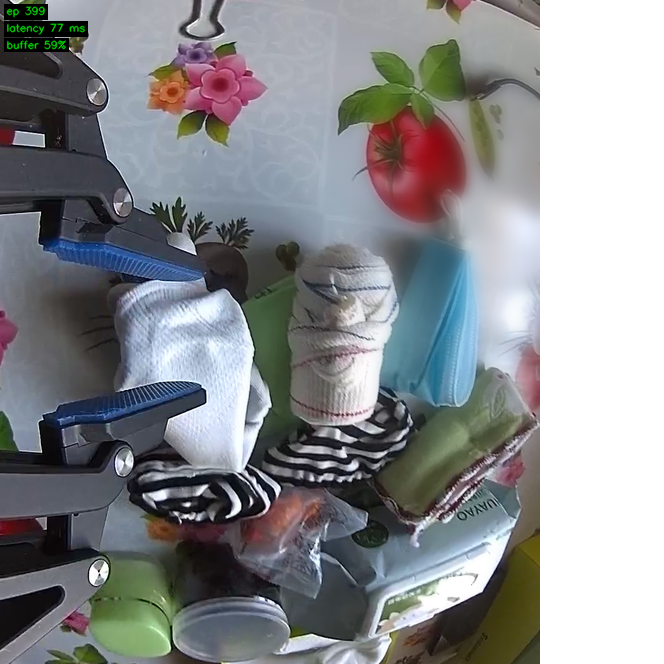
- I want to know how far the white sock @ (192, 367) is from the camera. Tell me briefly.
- Somewhere near 5.6 in.
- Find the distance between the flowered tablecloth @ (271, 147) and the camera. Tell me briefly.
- About 6.7 in.
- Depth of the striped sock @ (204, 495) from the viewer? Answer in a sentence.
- It's 6.9 in away.
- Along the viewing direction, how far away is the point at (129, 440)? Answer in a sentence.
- The camera is 3.3 in from the point at (129, 440).
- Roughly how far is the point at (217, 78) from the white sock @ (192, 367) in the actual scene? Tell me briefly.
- ~5.5 in
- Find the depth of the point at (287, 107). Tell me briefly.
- 6.5 in from the camera.
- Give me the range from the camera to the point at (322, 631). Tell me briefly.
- Somewhere near 7.9 in.
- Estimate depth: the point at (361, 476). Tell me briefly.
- About 7.7 in.
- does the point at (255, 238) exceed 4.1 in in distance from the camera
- Yes
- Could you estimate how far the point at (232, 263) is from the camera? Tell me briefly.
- Approximately 7.1 in.
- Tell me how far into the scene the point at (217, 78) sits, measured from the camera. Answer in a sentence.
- It's about 6.1 in away.
